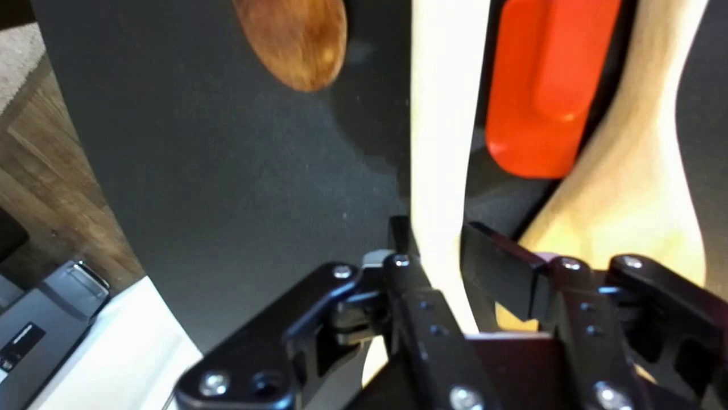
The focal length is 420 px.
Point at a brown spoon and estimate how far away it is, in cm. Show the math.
Position in the image: (294, 29)
Edge pixels: (251, 45), (345, 45)
Size in the image = 345 − 251 = 94 px
Real size ≈ 3.5 cm
Distance = focal length × real size / size in the image = 420 × 3.5 / 94 = 15.6 cm
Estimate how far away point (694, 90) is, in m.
0.153
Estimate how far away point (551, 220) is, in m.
0.187
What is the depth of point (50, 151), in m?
1.213
